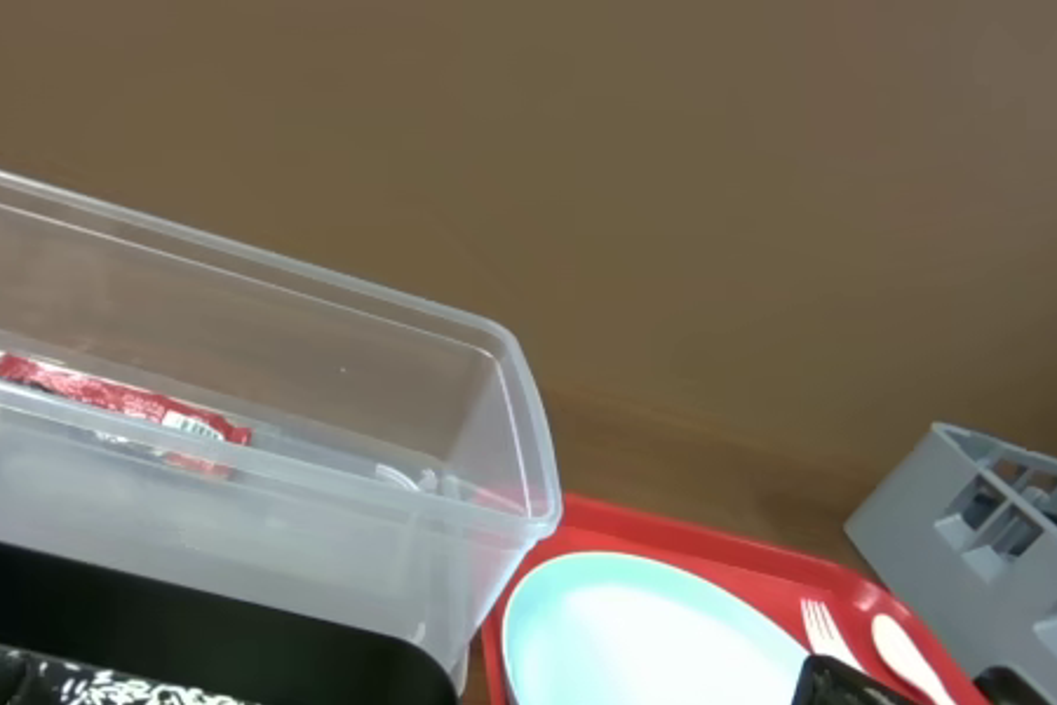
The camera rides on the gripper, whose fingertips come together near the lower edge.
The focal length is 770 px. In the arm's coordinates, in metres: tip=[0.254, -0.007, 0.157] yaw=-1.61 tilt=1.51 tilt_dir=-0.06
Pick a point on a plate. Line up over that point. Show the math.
Plate: at (651, 670)
Where the gripper would land: below the image
Error right in the image ≈ 0.170 m
Error up in the image ≈ 0.194 m
Image right, in the arm's axes = (cos(yaw), sin(yaw)) = (cos(-1.61), sin(-1.61)) = (-0.039, -0.999)
Image up, in the arm's axes = (-sin(yaw), cos(yaw)) = (0.999, -0.039)
Move = error right * image right + error up * image up = 0.170 * (-0.039, -0.999) + 0.194 * (0.999, -0.039) = (0.187, -0.177) m
Target = tip + move = (0.254, -0.007) + (0.187, -0.177) = (0.441, -0.184) m
Distance to move = sqrt(0.187^2 + (-0.177)^2) = 0.257 m
Already lined up (within 0.02 m)? 0.257 >= 0.02, so no
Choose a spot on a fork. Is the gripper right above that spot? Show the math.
Fork: at (825, 635)
Where the gripper would land: below the image
Error right in the image ≈ 0.294 m
Error up in the image ≈ 0.252 m
Image right, in the arm's axes = (cos(yaw), sin(yaw)) = (cos(-1.61), sin(-1.61)) = (-0.039, -0.999)
Image up, in the arm's axes = (-sin(yaw), cos(yaw)) = (0.999, -0.039)
Move = error right * image right + error up * image up = 0.294 * (-0.039, -0.999) + 0.252 * (0.999, -0.039) = (0.240, -0.304) m
Target = tip + move = (0.254, -0.007) + (0.240, -0.304) = (0.494, -0.311) m
Distance to move = sqrt(0.240^2 + (-0.304)^2) = 0.387 m
Lined up (within 0.02 m)? 0.387 >= 0.02, so no
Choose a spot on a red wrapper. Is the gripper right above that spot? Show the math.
Red wrapper: at (109, 388)
Where the gripper would land: below the image
Error right in the image ≈ -0.126 m
Error up in the image ≈ 0.295 m
Image right, in the arm's axes = (cos(yaw), sin(yaw)) = (cos(-1.61), sin(-1.61)) = (-0.039, -0.999)
Image up, in the arm's axes = (-sin(yaw), cos(yaw)) = (0.999, -0.039)
Move = error right * image right + error up * image up = -0.126 * (-0.039, -0.999) + 0.295 * (0.999, -0.039) = (0.300, 0.114) m
Target = tip + move = (0.254, -0.007) + (0.300, 0.114) = (0.554, 0.107) m
Distance to move = sqrt(0.300^2 + 0.114^2) = 0.321 m
Lined up (within 0.02 m)? 0.321 >= 0.02, so no
